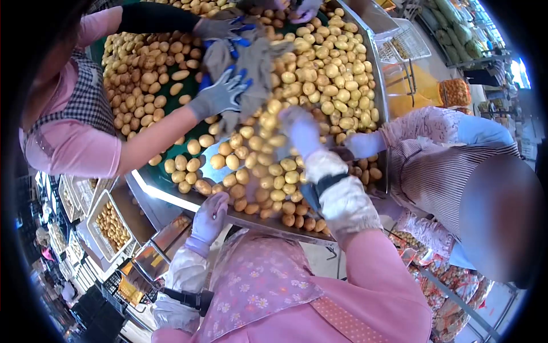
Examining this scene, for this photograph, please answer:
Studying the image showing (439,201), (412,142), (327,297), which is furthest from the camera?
(412,142)

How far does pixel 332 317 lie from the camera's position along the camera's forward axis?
6.46 inches

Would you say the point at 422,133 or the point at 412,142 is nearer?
the point at 422,133

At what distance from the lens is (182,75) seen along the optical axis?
415mm

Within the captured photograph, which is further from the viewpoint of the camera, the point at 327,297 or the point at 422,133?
the point at 422,133

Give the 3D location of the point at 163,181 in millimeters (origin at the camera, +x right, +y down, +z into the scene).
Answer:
(-393, -2, 483)

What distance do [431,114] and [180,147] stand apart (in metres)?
0.758

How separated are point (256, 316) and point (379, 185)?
1.985ft

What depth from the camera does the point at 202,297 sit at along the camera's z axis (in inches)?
12.04

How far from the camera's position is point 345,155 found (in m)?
0.481

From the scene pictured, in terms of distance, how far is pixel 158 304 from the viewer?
0.224 meters

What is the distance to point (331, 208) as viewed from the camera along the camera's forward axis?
35.7cm

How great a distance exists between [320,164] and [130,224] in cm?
128.5

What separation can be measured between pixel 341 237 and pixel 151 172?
59.0 cm

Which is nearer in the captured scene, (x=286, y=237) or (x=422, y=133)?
(x=422, y=133)

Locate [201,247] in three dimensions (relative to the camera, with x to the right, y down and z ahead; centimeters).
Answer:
(-17.9, 14.6, 34.3)

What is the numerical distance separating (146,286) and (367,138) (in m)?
1.244

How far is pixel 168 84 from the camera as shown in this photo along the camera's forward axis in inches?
17.41

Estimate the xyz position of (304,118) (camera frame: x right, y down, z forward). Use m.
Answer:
(0.056, -0.158, 0.421)

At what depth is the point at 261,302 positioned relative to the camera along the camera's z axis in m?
0.209

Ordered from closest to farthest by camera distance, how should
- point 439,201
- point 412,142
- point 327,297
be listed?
point 327,297, point 439,201, point 412,142

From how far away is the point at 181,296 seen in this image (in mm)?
267

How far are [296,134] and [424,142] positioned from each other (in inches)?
20.26
